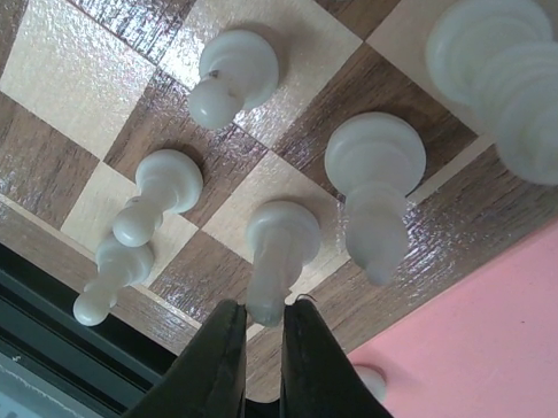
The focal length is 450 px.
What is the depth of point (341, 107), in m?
0.09
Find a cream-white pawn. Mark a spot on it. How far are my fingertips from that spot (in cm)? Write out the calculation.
Where the fingertips would meet: at (268, 324), depth ~ 9.5 cm
Cream-white pawn: at (169, 182), depth ~ 10.0 cm
Ahead = object depth - fingertip depth = 10.0 - 9.5 = 0.5 cm
Right of the fingertips ~ -2.2 cm
Down from the fingertips ~ -3.0 cm
Straight-line distance = sqrt(ahead**2 + right**2 + down**2) = sqrt(0.5**2 + (-2.2)**2 + (-3.0)**2) = 3.8 cm
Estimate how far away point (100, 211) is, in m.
0.12
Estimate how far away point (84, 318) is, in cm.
10.5
